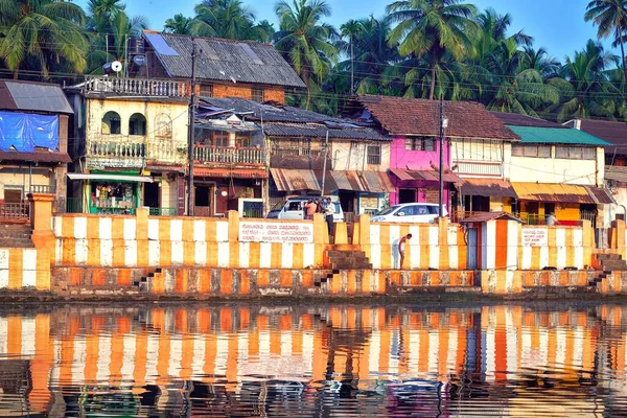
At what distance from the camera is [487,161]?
177ft

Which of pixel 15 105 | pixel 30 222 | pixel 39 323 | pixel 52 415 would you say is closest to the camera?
pixel 52 415

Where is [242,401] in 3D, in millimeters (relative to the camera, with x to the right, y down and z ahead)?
(-1020, 2788, 17094)

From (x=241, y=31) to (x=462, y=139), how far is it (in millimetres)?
18481

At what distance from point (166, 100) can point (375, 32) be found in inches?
1019

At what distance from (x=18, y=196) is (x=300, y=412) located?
31.4m

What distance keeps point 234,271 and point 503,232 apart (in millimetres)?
10445

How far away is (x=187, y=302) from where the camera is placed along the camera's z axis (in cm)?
3647

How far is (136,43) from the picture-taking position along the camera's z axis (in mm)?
57812

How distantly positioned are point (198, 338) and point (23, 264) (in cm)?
1092

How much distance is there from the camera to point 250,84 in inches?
2190

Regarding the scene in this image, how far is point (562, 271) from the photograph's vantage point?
1695 inches

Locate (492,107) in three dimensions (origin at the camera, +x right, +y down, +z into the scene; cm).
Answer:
(1028, -584, 6781)

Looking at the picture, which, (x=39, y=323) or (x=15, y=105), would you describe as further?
(x=15, y=105)

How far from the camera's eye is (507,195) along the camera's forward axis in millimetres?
52938

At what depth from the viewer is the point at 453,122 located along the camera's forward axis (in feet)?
178

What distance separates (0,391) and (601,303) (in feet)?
95.7

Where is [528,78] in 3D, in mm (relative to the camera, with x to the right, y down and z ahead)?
(12330, -7470, 67875)

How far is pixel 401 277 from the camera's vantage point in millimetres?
39938

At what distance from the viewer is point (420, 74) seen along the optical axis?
210ft

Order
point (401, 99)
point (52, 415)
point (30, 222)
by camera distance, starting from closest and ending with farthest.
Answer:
point (52, 415) < point (30, 222) < point (401, 99)

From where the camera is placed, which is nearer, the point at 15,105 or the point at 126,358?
the point at 126,358

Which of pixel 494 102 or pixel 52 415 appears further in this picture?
pixel 494 102
